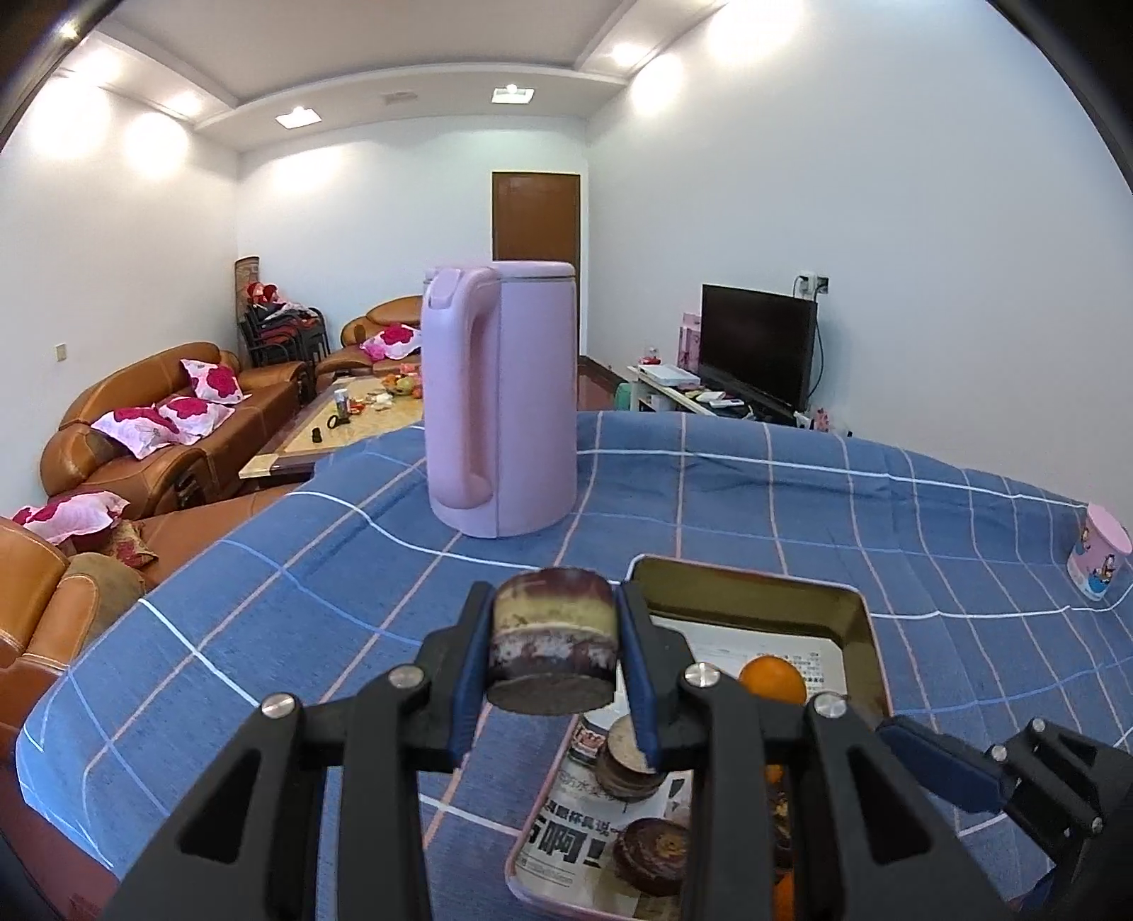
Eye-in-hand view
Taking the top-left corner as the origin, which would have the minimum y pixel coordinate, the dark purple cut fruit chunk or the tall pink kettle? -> the tall pink kettle
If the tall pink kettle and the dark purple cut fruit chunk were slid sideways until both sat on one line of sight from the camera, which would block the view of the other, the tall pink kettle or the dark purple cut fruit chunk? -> the dark purple cut fruit chunk
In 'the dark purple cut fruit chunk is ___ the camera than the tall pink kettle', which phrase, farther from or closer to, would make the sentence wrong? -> farther from
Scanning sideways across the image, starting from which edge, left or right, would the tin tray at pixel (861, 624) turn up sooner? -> right
